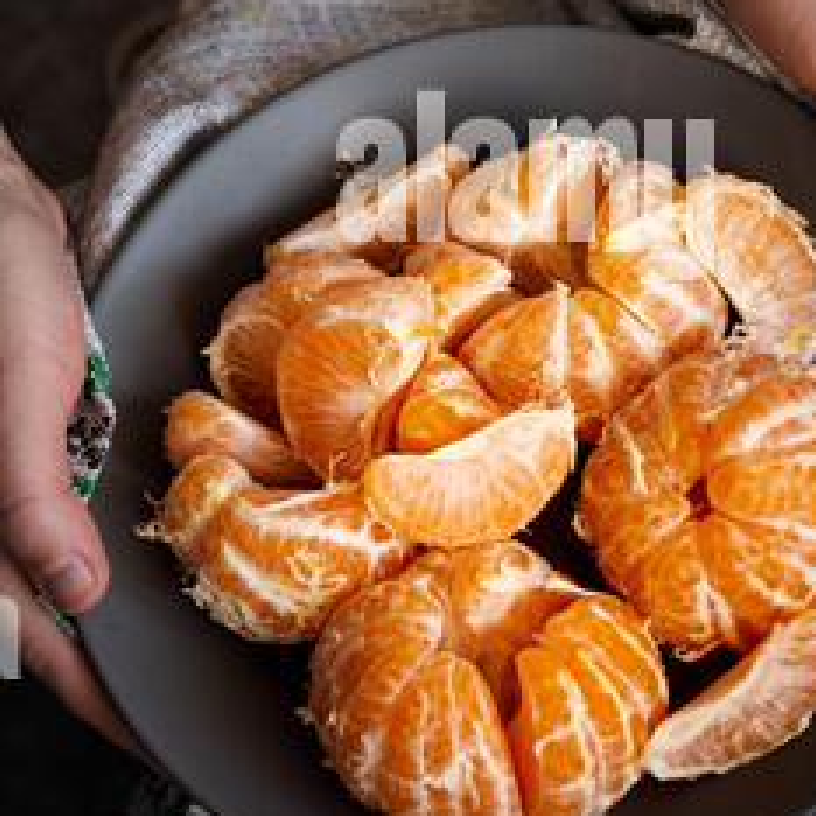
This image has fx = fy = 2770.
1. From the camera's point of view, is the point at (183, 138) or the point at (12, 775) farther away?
point at (12, 775)
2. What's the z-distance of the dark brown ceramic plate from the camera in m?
0.632
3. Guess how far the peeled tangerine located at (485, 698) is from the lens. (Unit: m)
0.600
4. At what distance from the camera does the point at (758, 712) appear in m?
0.608
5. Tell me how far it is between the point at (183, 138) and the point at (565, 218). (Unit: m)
0.102
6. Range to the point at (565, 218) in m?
0.652
